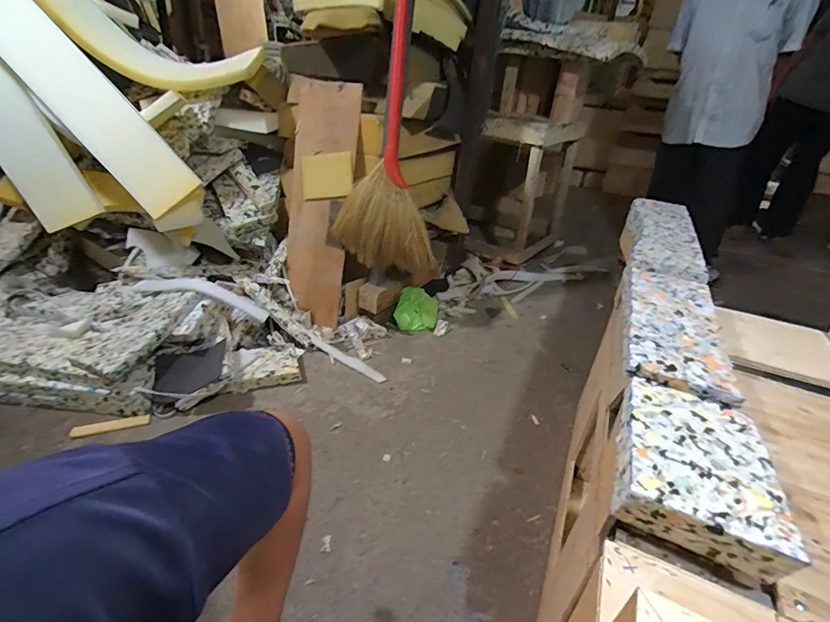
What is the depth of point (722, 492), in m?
0.508
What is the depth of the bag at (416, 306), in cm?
162.8
